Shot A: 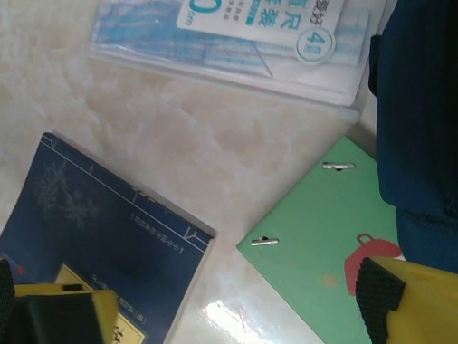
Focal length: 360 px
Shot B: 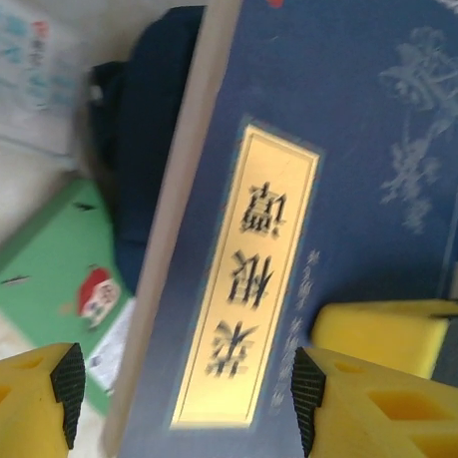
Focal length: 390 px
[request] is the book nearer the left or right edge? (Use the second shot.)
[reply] right
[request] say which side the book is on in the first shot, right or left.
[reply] left
